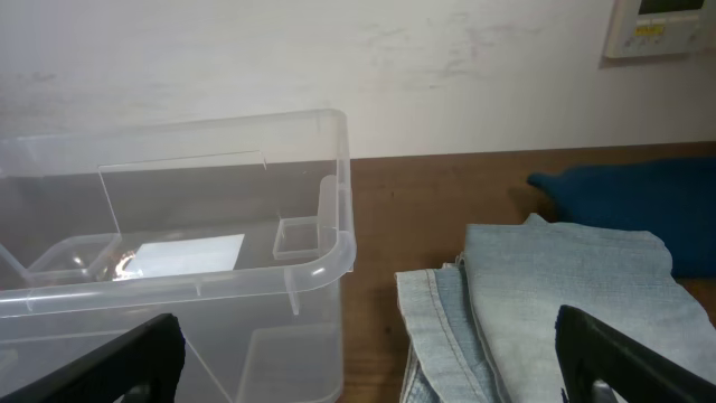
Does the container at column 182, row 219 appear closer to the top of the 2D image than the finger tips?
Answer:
yes
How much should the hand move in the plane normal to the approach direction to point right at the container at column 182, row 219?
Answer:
left by 22.3 centimeters, down by 14.4 centimeters
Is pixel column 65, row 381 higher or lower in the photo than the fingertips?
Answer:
lower
